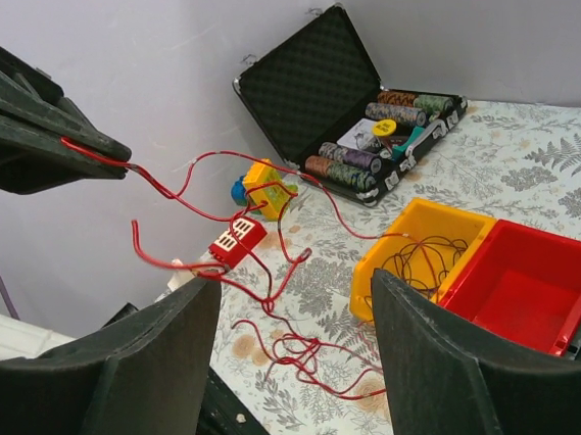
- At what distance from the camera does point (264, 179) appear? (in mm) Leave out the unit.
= 750
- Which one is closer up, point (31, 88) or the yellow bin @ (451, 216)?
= point (31, 88)
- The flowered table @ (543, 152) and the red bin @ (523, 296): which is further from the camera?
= flowered table
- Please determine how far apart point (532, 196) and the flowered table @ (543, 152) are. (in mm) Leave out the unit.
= 101
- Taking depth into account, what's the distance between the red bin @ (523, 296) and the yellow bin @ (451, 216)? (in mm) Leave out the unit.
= 128
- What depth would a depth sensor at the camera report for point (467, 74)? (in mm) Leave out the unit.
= 767
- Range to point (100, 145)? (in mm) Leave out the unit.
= 158
